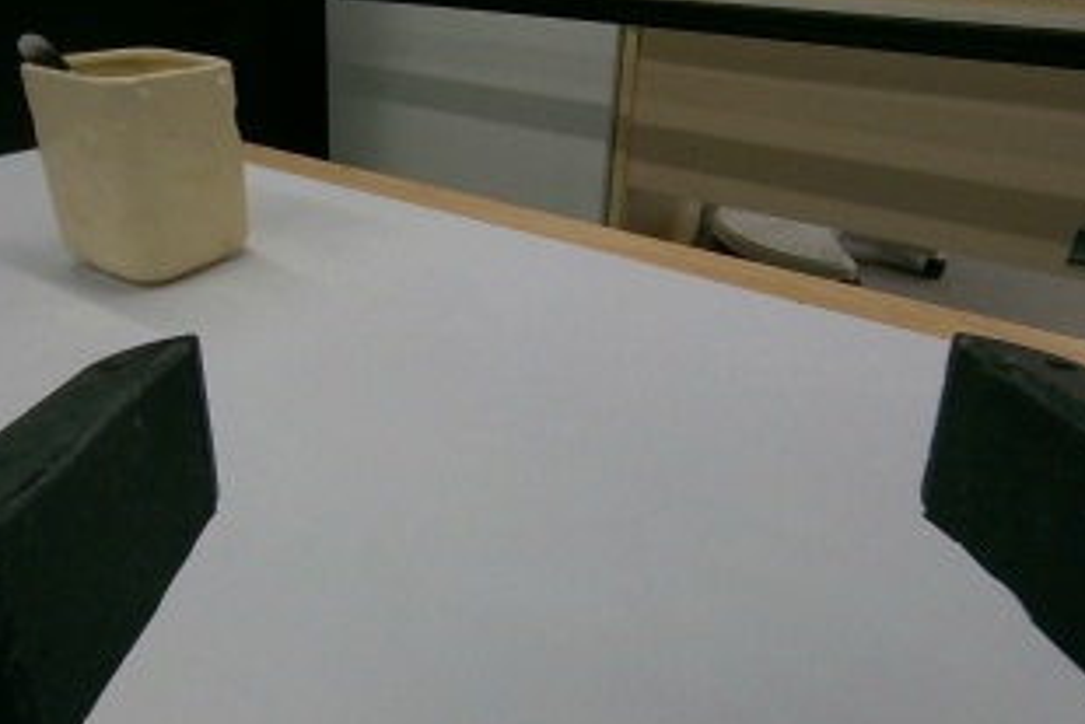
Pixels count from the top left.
**Question:** I'd like to know the width of the cup. Report lengths in cm. Format: JSON
**Answer:** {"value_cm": 9.9}

**Question:** Work out how far the cup is from the camera's viewpoint. Report lengths in cm. Format: JSON
**Answer:** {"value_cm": 35.9}

